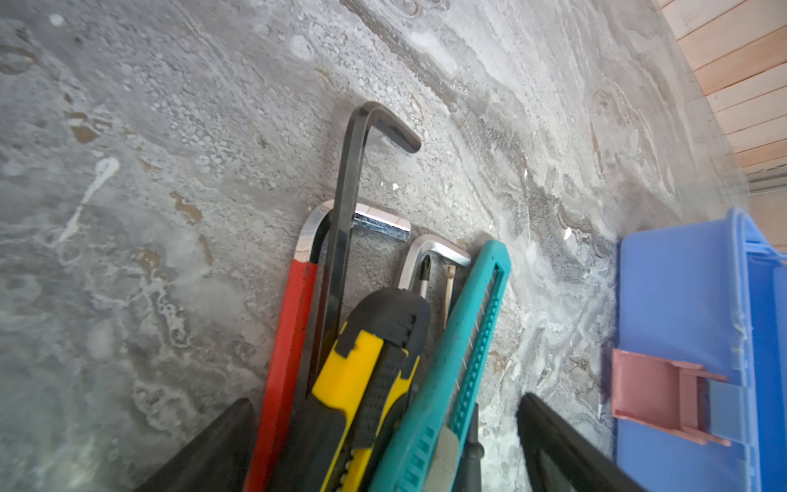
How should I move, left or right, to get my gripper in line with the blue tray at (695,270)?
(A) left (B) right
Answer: B
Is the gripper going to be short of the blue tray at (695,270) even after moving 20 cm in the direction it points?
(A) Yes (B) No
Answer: B
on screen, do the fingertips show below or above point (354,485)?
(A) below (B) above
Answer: B
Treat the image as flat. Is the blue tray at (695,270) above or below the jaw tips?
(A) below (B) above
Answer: B
